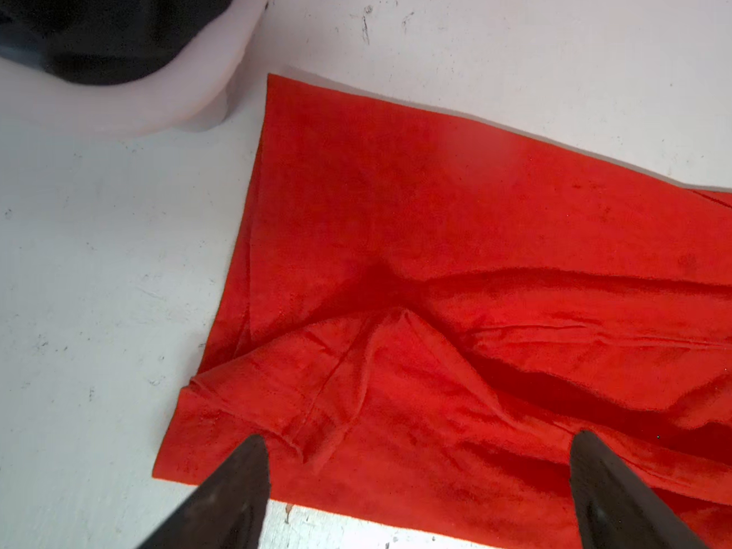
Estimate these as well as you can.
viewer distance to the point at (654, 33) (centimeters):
24.1
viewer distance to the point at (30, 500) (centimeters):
20.1
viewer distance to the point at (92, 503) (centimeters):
20.3
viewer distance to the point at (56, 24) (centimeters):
10.1
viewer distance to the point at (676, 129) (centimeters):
24.0
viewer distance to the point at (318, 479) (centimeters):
20.5
